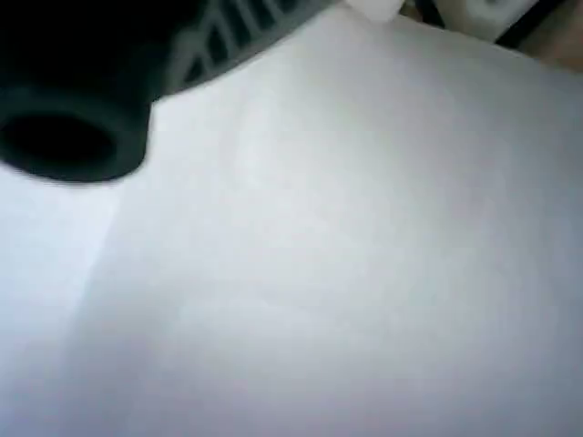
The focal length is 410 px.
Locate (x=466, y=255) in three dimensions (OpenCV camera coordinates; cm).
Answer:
(9.1, 2.2, 20.8)

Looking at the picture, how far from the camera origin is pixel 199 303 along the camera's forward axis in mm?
211

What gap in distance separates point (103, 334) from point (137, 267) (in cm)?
4.4

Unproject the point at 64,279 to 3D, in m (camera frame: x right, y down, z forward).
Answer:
(-0.108, 0.033, 0.203)

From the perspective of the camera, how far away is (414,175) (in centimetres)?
19.3

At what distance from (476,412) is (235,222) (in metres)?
0.182

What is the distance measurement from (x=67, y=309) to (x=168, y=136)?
0.104 m

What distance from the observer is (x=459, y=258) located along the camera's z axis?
209 mm

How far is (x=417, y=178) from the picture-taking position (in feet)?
0.635

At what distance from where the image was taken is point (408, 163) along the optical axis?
0.191m

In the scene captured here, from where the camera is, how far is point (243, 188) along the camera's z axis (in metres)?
0.192

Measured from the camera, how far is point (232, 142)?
0.185 meters

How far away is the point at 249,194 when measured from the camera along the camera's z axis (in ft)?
0.635

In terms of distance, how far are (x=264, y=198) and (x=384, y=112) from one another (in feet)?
0.218
